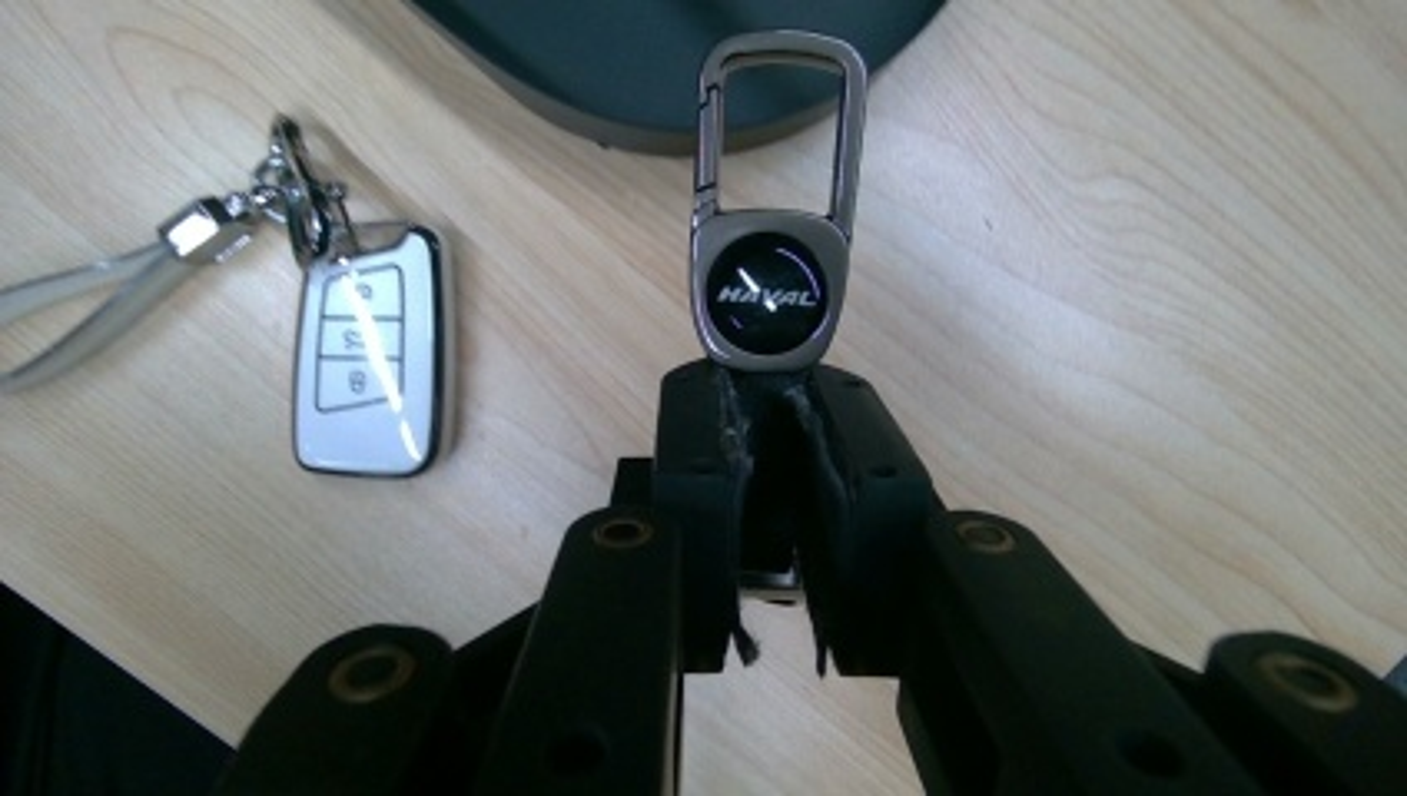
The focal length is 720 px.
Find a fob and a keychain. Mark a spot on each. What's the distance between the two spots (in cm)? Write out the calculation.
Fob: at (373, 323), depth ≈ 18.2 cm
Keychain: at (373, 383), depth ≈ 18.4 cm
Gap in the image plane ≈ 1.5 cm
Depth gap = 18.4 - 18.2 = 0.2 cm
Straight-line distance = sqrt(gap in the image plane^2 + depth gap^2) = sqrt(1.5^2 + 0.2^2) = 1.5 cm
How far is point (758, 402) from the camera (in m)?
0.09
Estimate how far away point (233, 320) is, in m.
0.20
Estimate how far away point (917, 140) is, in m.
0.20
